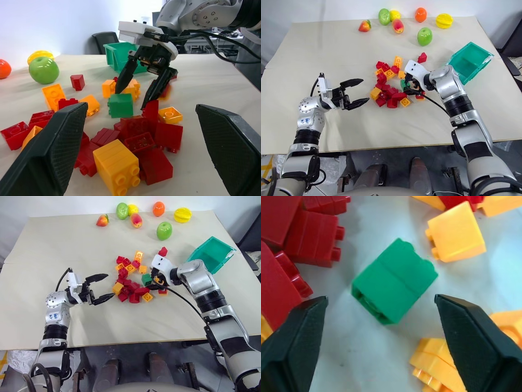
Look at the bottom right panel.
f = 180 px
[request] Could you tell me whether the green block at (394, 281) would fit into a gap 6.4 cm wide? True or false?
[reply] True
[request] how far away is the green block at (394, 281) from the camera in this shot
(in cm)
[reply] 10.2
